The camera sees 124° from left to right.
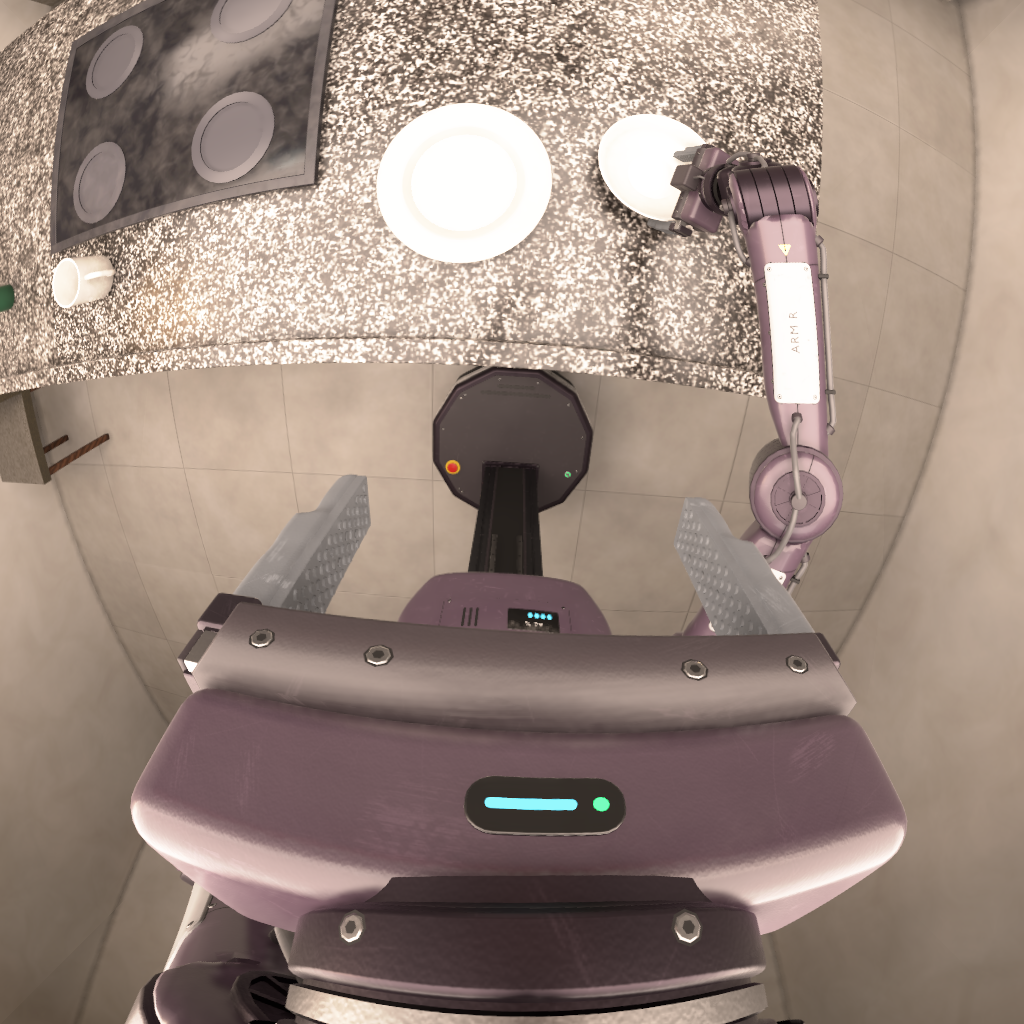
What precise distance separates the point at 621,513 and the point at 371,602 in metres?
1.207

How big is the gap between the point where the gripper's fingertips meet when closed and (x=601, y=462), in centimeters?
166.4

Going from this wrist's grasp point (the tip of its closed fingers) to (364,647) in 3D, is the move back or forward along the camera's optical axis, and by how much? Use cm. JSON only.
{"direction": "back", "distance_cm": 9.3}

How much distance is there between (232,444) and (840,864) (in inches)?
84.32

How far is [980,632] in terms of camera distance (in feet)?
4.173

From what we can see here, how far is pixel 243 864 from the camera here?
0.123ft

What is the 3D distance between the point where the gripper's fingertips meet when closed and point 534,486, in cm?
122.4

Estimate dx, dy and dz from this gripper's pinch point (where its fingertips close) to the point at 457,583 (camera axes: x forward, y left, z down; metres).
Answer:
(0.472, 0.079, 0.098)

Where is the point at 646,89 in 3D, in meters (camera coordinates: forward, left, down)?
(0.495, -0.204, -0.641)

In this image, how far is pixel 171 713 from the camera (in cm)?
279.1

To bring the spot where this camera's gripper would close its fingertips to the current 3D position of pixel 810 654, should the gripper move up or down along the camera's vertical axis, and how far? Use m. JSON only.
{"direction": "down", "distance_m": 0.027}

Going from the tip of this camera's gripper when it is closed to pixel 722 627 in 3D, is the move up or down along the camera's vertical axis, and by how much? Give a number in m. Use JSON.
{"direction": "down", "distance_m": 0.033}

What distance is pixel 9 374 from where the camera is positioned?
681mm

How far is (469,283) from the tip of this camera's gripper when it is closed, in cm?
60.9

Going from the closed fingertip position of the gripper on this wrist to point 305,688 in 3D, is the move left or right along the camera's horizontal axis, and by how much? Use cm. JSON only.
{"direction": "left", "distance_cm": 3.5}

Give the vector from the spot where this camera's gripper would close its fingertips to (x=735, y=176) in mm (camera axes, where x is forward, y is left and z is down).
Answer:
(171, -207, -317)

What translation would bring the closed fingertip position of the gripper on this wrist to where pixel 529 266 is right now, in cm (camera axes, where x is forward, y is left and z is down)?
(48.2, -2.1, -36.8)

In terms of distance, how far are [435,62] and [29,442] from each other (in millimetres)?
2064

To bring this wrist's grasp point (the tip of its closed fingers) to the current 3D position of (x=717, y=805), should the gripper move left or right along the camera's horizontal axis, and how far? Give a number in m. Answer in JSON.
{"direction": "right", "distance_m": 0.021}

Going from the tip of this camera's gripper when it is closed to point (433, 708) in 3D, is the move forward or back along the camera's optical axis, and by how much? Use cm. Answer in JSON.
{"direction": "back", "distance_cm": 10.2}
